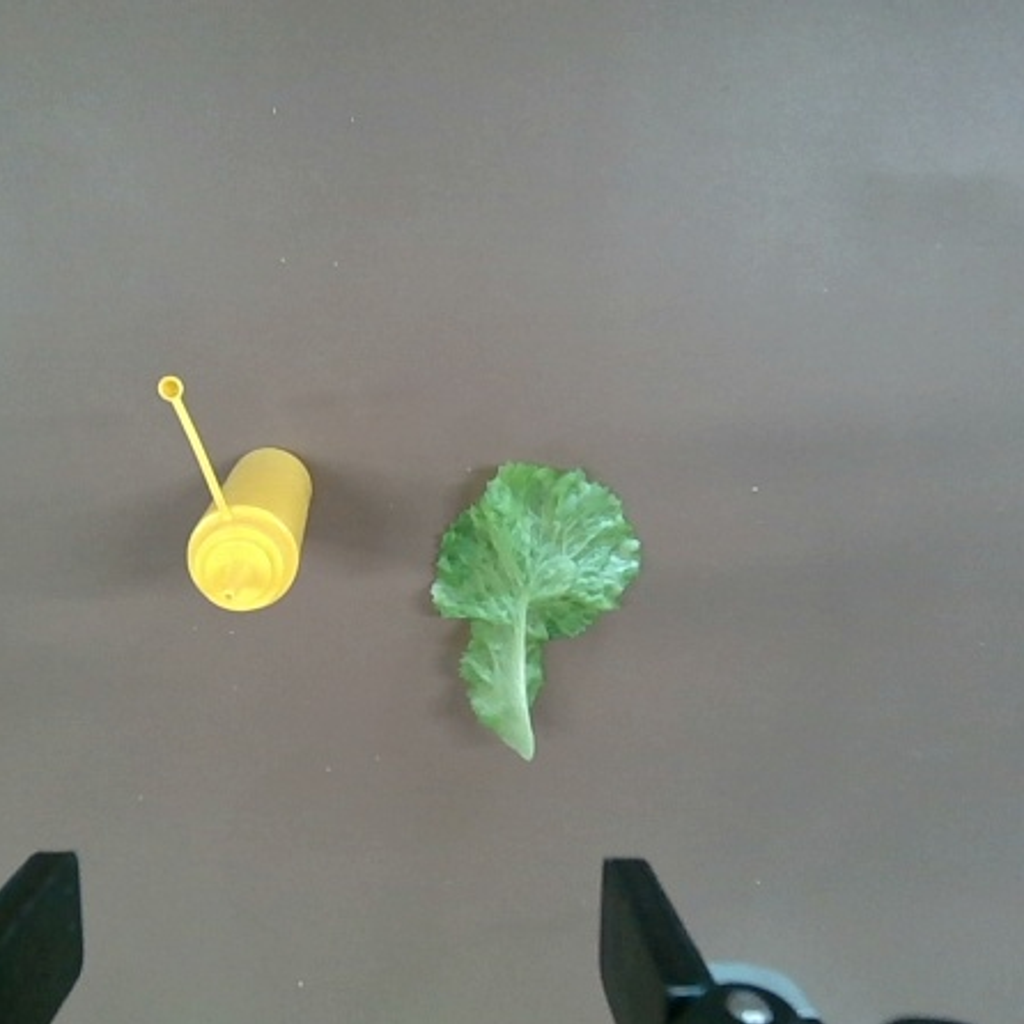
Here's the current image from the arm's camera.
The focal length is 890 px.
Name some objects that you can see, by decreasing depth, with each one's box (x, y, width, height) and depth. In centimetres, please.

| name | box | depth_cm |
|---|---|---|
| green lettuce leaf | [432, 464, 209, 296] | 51.3 |
| yellow cup with straw | [158, 377, 154, 234] | 36.5 |

